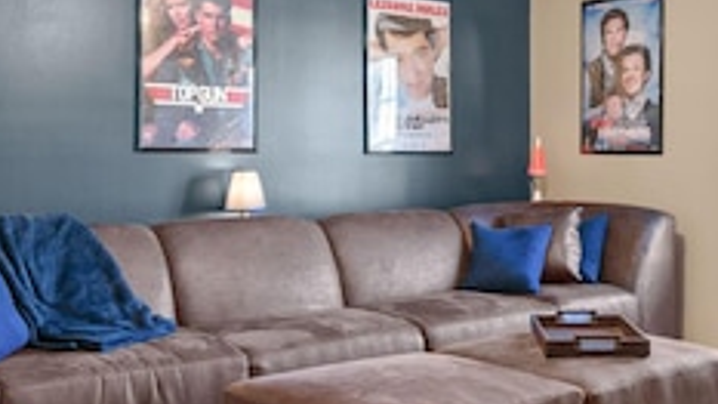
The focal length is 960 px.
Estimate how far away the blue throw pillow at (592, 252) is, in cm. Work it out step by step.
Edge pixels: (594, 214), (593, 284)
Actual span ≈ 39.6 cm
Apparent span = √((594 - 593)² + (284 - 214)²) = 70 px
Distance = focal length × actual span / apparent span = 960 × 39.6 / 70 = 543.1 cm
